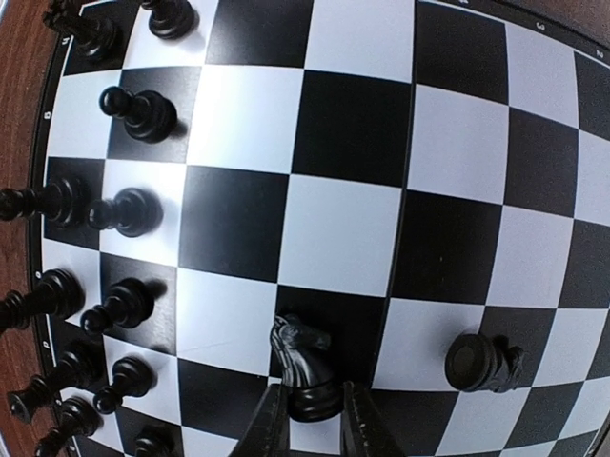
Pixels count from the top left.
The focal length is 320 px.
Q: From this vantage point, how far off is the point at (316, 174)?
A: Approximately 8.9 centimeters.
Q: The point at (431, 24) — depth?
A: Approximately 8.3 centimeters.
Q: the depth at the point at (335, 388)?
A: Approximately 8.5 centimeters.
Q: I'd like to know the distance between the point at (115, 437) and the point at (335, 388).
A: Approximately 10.5 centimeters.
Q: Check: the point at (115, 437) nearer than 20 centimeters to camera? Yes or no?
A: Yes.
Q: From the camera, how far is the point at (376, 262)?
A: Approximately 9.0 centimeters.
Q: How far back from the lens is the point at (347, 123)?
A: Approximately 8.7 centimeters.
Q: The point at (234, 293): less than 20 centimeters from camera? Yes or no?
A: Yes.
